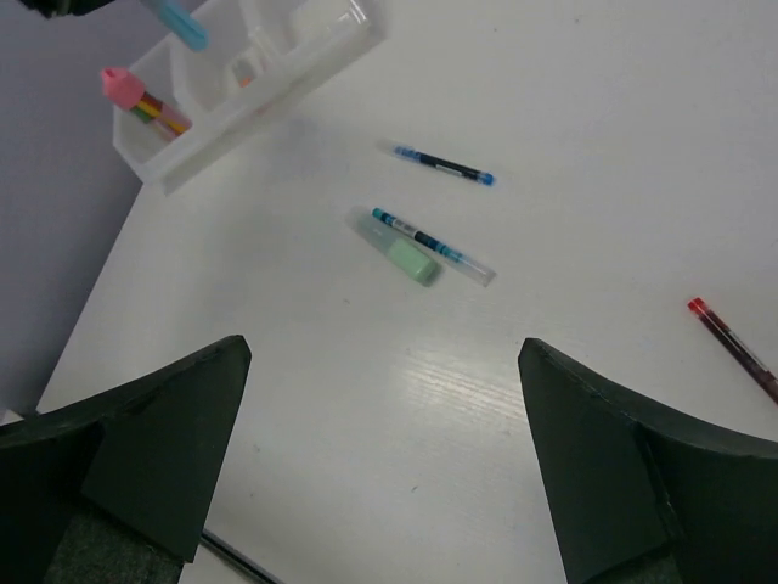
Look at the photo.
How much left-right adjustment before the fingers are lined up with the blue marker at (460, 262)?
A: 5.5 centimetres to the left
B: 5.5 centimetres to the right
B
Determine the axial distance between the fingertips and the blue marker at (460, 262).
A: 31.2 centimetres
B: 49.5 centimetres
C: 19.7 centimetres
C
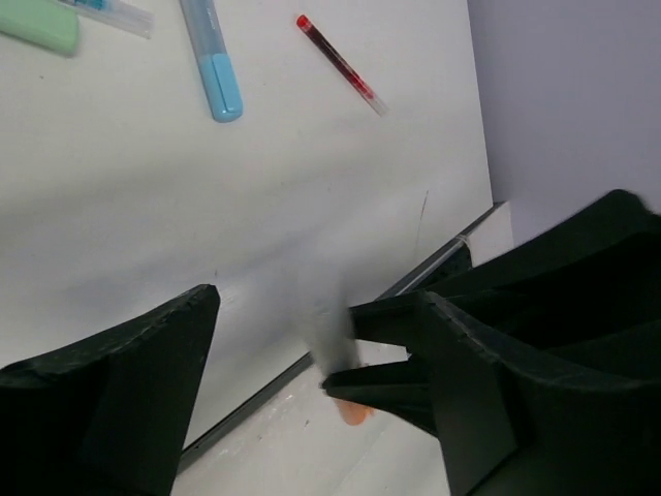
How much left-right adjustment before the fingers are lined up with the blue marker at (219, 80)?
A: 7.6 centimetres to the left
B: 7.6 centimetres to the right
A
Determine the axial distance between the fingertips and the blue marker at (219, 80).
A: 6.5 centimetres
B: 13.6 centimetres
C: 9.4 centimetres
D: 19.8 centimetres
D
